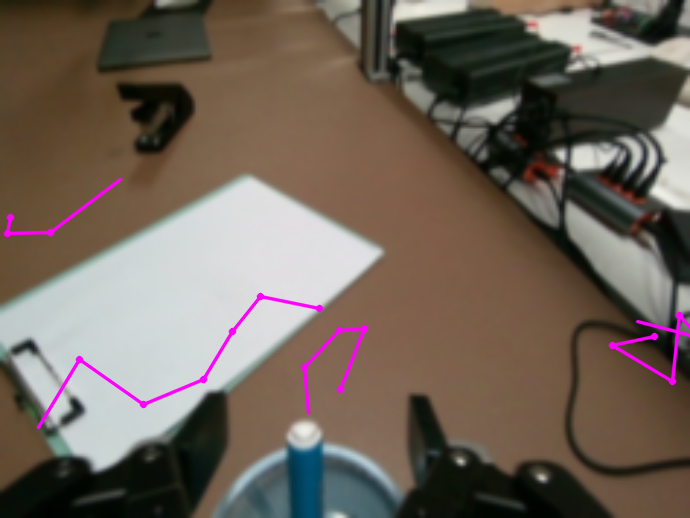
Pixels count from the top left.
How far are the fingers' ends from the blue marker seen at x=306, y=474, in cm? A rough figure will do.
3 centimetres

